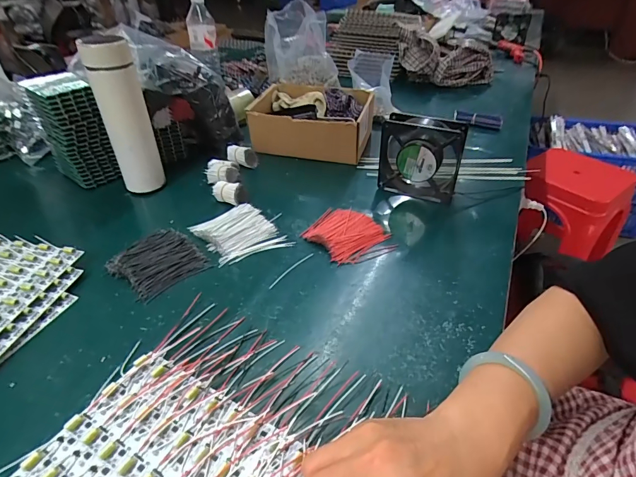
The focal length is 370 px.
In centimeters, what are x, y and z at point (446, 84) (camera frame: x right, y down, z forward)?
(36.2, -43.3, 104.9)

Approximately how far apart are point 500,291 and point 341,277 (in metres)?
0.188

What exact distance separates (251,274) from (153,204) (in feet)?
0.875

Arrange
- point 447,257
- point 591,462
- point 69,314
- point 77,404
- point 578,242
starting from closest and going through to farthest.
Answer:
1. point 591,462
2. point 77,404
3. point 69,314
4. point 447,257
5. point 578,242

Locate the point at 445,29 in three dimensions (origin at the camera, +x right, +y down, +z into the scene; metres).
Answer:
(0.475, -0.779, 1.391)

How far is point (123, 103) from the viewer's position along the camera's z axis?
0.537 m

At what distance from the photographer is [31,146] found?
70.8 centimetres

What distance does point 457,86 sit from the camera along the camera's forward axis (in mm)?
1055

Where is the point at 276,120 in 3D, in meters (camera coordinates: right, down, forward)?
(-0.074, -0.211, 0.667)

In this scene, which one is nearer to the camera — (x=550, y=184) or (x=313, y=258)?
(x=313, y=258)

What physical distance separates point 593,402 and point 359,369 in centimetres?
25.6

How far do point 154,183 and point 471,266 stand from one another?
1.672 ft

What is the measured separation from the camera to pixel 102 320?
0.415 meters

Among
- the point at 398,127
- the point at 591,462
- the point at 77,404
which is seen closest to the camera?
the point at 591,462

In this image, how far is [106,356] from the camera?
0.376 m

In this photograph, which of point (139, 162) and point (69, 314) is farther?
point (139, 162)

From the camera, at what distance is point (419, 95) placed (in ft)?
3.251

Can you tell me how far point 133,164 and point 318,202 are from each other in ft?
0.996

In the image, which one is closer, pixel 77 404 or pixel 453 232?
pixel 77 404

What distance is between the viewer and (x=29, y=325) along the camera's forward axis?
398 mm

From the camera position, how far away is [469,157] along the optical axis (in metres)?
0.705

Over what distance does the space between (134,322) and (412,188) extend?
44.6 cm

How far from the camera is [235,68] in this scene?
1169 millimetres
